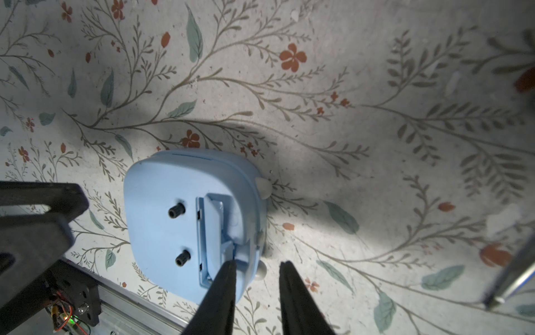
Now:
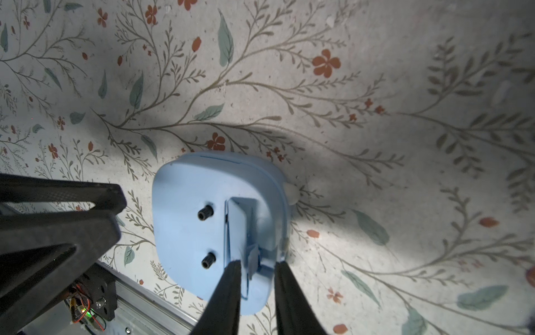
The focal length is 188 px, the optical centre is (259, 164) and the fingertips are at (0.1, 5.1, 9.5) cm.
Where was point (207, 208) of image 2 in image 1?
[178, 205]
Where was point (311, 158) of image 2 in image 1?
[283, 152]
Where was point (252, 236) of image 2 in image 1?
[226, 232]
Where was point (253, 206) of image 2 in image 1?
[227, 202]
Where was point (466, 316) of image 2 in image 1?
[430, 296]
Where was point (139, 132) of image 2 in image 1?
[112, 131]
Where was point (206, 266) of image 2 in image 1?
[180, 263]
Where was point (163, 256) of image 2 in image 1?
[138, 256]
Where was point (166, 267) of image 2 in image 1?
[142, 267]
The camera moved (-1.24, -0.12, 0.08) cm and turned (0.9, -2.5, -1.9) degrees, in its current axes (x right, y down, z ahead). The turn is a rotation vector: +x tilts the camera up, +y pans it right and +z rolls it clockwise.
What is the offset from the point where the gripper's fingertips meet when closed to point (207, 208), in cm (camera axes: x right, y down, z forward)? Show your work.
Same point in image 1: (178, 205)
Lens distortion: small
Without the rotation = (178, 205) rotated by (-0.9, 2.5, 1.9) degrees = (186, 205)
Disparity in x = 186 − 207 = -21 px
Pixels from centre = 186 − 259 = -73 px
Depth = (focal length × move right − pixels from centre × move ahead) ÷ disparity = (188 × (-1.24) − (-73) × 0.08) ÷ (-21) = (-233.12 − (-5.84)) ÷ (-21) = -227.28 ÷ (-21) = 10.8 cm
Right of the camera = (x − centre x) × depth ÷ focal length = (207 − 259) × 10.8 ÷ 188 = -3.0 cm
Down from the camera = (y − centre y) × depth ÷ focal length = (208 − 164) × 10.8 ÷ 188 = 2.5 cm
Offset = (right, down, depth) − fingertips = (-3.0, 2.5, 10.8) − (0.1, 5.1, 9.5) = (-3.1, -2.6, 1.3) cm
Would closing now pinch that exact spot? no
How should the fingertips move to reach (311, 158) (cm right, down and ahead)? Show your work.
Same point in image 1: (283, 152)
Lens distortion: small
Without the rotation = (283, 152) rotated by (-0.9, 2.5, 1.9) degrees = (292, 156)
Disparity in x = 292 − 311 = -19 px
Pixels from centre = 292 − 259 = 33 px
Depth = (focal length × move right − pixels from centre × move ahead) ÷ disparity = (188 × (-1.24) − 33 × 0.08) ÷ (-19) = (-233.12 − 2.64) ÷ (-19) = -235.76 ÷ (-19) = 12.4 cm
Right of the camera = (x − centre x) × depth ÷ focal length = (311 − 259) × 12.4 ÷ 188 = 3.4 cm
Down from the camera = (y − centre y) × depth ÷ focal length = (158 − 164) × 12.4 ÷ 188 = -0.4 cm
Offset = (right, down, depth) − fingertips = (3.4, -0.4, 12.4) − (0.1, 5.1, 9.5) = (3.3, -5.5, 2.9) cm
Would closing now pinch that exact spot? no
